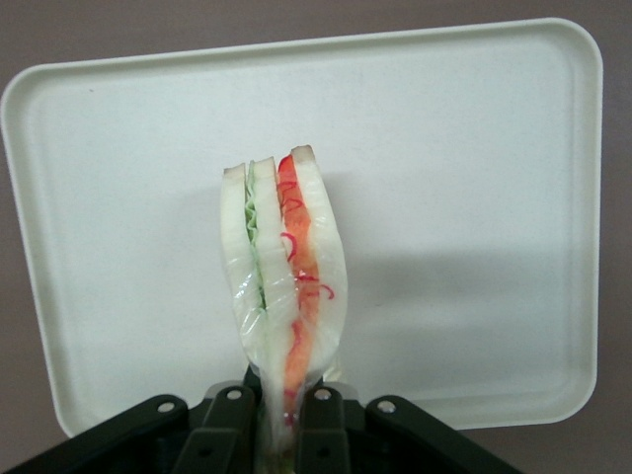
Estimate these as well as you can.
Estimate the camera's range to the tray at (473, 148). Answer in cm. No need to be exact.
25 cm.
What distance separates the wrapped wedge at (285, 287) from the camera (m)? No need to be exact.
0.14 m.
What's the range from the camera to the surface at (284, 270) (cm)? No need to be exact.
15 cm.
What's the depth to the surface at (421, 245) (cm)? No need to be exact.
26 cm.
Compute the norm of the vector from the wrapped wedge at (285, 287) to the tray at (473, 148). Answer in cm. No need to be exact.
18 cm.
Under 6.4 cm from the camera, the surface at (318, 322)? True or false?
False.
